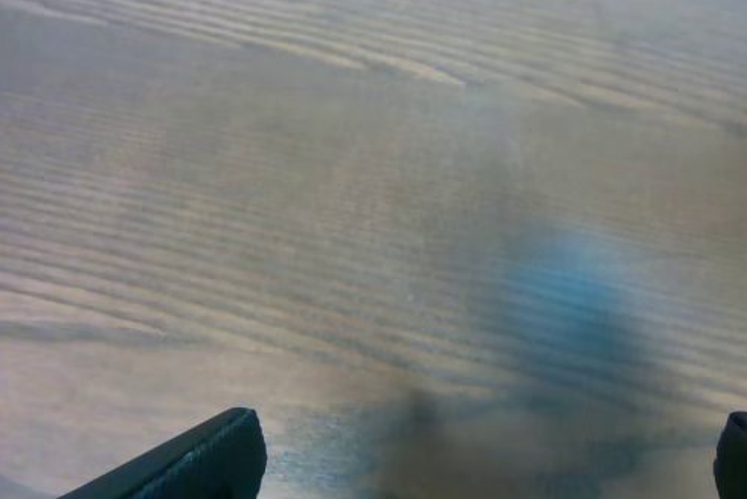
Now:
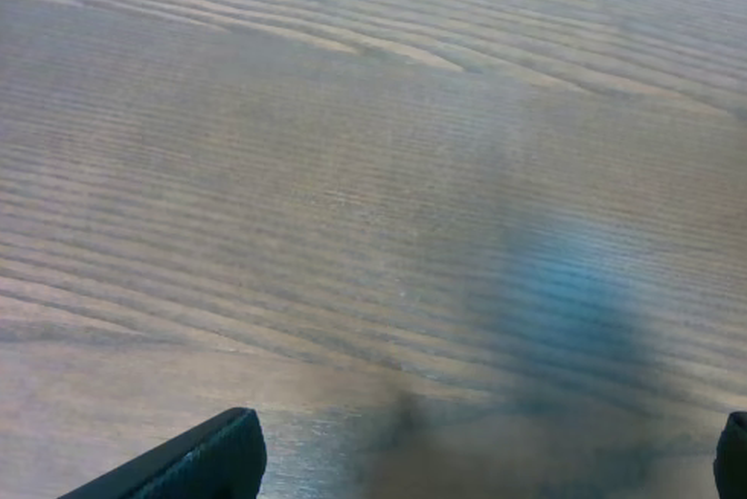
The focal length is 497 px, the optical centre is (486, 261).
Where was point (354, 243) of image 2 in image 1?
[365, 250]
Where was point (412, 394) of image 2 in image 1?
[419, 391]
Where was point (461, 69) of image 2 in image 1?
[464, 84]
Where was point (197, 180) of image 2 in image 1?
[218, 191]
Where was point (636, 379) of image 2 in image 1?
[627, 377]
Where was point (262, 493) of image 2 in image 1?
[284, 481]
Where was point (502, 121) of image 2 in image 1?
[503, 134]
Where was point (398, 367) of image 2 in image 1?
[407, 365]
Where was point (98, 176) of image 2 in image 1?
[126, 187]
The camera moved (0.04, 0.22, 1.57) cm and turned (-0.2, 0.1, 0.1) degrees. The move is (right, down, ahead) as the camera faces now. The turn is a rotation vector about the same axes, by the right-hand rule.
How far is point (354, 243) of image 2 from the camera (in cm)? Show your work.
Same point in image 1: (365, 250)
Lens distortion: small
Corrected for the turn = (365, 250) rotated by (0.2, -0.1, -0.1) degrees = (364, 248)
Disparity in x = 364 − 354 = 10 px
Pixels from centre = 364 − 486 = -122 px
Depth = (focal length × move right − pixels from centre × move ahead) / disparity = (497 × 0.04 − (-122) × 1.57) / 10 = (19.88 − (-191.54)) / 10 = 211.42 / 10 = 21.1 cm
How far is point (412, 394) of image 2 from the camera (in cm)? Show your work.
Same point in image 1: (419, 391)
Lens distortion: small
Corrected for the turn = (419, 391) rotated by (0.2, -0.1, -0.1) degrees = (418, 389)
Disparity in x = 418 − 412 = 6 px, too small to triangulate
Depth ≈ 18.7 cm
